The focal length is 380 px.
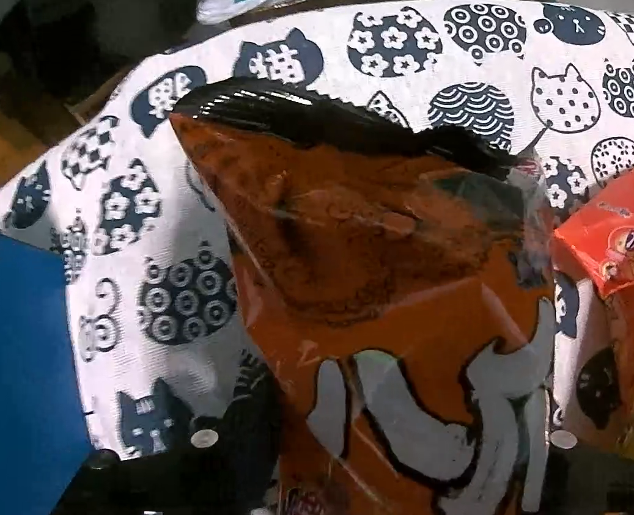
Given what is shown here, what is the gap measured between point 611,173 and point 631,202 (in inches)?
1.65

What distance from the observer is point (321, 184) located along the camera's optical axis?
79 millimetres

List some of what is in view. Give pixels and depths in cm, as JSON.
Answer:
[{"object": "large orange chip bag", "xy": [384, 297], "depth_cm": 7.4}, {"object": "cat-print tablecloth", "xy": [481, 39], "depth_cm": 14.1}, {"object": "red-orange packet", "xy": [628, 247], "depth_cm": 10.4}]

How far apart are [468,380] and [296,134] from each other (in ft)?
0.214

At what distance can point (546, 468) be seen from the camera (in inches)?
2.41

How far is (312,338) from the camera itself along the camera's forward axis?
80mm

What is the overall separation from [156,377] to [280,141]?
0.327 ft

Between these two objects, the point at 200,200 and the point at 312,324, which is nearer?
the point at 312,324

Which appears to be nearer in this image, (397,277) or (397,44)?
(397,277)

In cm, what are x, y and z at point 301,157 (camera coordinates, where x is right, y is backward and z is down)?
(-0.4, -8.2, -2.2)

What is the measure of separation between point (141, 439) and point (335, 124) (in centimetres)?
13.3

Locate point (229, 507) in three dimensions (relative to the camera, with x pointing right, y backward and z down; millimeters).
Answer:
(-20, -62, 50)

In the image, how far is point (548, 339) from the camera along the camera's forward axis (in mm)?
65

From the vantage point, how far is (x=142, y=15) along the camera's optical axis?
0.706 ft

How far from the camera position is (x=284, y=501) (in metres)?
0.086

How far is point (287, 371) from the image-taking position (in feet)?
0.271

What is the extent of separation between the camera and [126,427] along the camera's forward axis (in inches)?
5.03

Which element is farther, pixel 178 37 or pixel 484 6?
pixel 178 37
